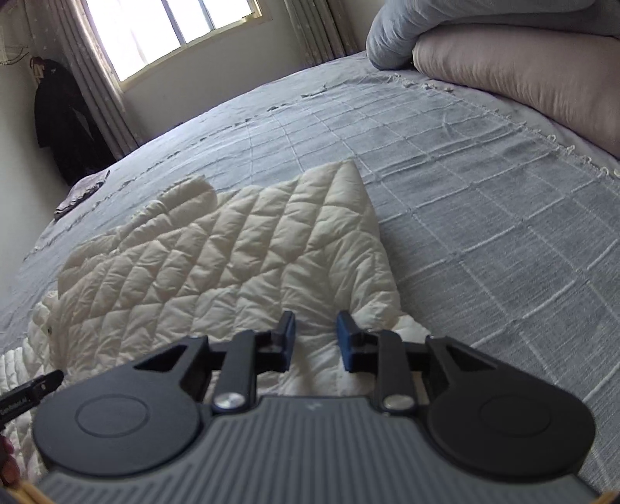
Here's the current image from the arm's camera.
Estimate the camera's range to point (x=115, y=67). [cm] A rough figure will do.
Somewhere near 166 centimeters.
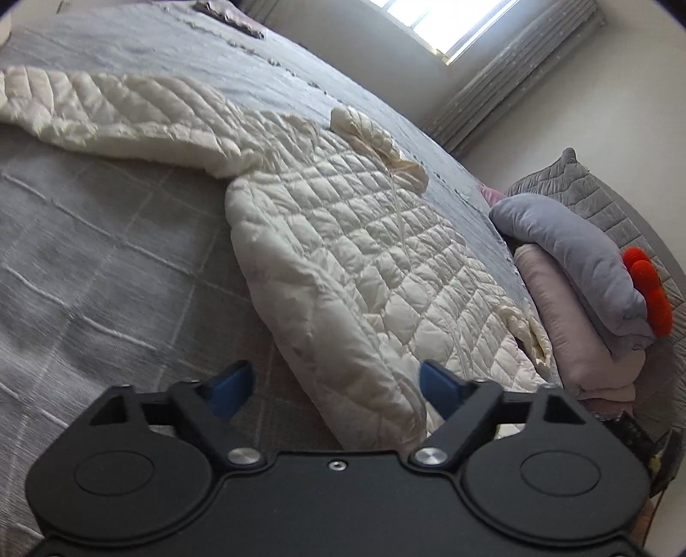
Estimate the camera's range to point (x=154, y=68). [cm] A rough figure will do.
Somewhere near 33 centimeters.
